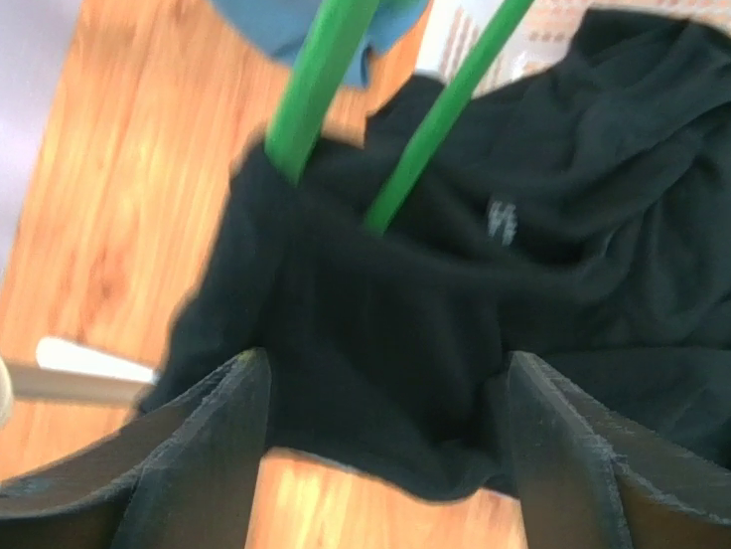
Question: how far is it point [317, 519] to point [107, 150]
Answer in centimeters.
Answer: 45.1 cm

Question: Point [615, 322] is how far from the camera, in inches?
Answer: 12.8 in

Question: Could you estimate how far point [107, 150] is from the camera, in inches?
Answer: 28.2 in

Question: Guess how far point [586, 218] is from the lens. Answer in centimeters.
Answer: 32.3 cm

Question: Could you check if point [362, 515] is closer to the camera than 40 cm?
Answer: no

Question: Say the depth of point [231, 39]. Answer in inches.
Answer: 26.6 in

